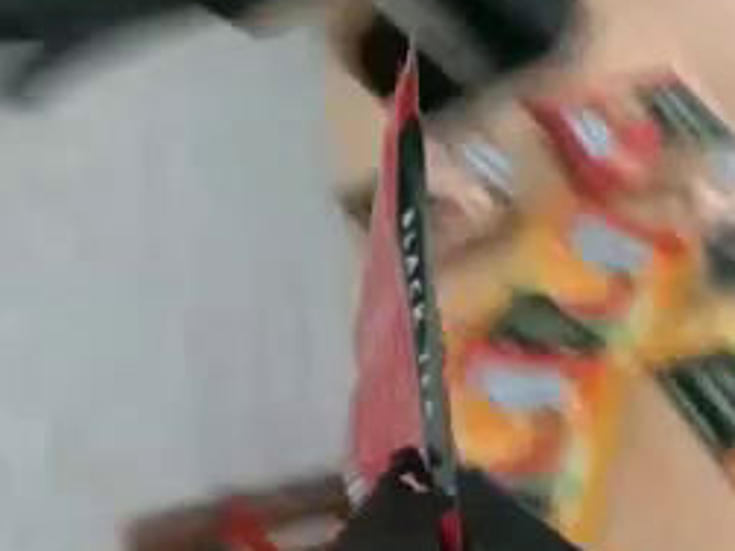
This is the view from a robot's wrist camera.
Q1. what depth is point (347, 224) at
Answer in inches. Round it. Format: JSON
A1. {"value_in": 16}

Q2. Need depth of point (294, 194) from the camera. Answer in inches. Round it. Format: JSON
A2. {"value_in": 16}

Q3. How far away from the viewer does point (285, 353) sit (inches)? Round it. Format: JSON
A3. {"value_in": 14}

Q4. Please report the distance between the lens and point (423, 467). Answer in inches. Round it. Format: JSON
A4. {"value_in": 4}

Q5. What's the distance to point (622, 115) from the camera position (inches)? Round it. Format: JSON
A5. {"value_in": 16}

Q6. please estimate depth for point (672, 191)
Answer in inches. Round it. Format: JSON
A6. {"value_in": 15}

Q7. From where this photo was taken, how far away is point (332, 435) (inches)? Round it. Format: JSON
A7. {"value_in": 13}

